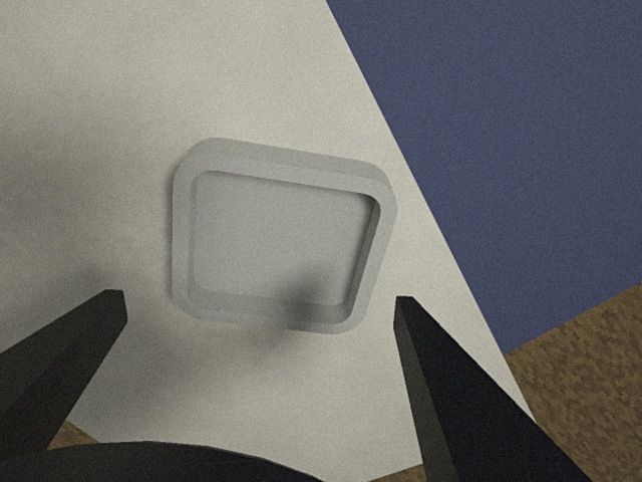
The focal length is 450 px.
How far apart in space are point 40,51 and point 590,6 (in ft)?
0.68

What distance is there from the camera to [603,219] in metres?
0.22

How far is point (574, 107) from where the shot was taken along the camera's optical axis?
190mm

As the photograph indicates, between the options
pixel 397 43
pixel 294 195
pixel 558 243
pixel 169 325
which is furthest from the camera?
pixel 169 325

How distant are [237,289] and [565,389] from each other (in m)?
1.37

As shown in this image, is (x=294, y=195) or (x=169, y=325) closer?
(x=294, y=195)

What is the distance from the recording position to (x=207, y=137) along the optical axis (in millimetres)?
191

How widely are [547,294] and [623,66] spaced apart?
0.12 metres

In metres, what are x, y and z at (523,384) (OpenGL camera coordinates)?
(0.577, -0.408, -1.292)

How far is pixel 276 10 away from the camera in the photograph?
16.5cm

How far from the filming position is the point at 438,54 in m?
0.18

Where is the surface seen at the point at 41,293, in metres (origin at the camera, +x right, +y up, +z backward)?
(-0.144, -0.027, -0.234)

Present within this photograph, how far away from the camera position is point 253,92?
181mm

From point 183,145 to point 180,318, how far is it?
0.10 metres

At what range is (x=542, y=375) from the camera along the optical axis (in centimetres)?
127.3

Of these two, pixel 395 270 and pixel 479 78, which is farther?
pixel 395 270

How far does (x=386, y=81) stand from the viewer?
182 mm
